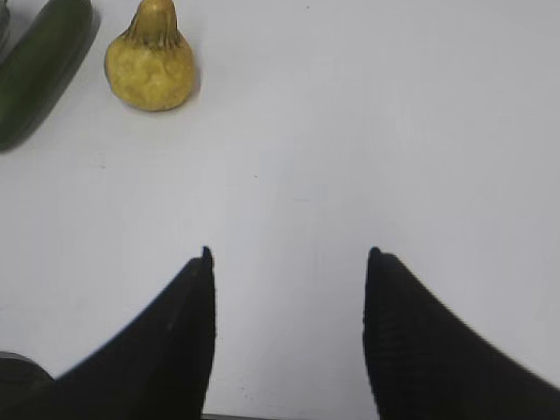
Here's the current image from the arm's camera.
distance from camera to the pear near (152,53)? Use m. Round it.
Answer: 0.38
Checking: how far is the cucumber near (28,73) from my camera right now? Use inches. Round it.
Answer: 16
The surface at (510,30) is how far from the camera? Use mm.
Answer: 497
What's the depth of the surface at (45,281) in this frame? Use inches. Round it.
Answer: 14
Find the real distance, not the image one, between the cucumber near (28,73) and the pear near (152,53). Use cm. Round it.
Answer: 10
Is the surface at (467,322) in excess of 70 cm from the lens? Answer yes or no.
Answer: no
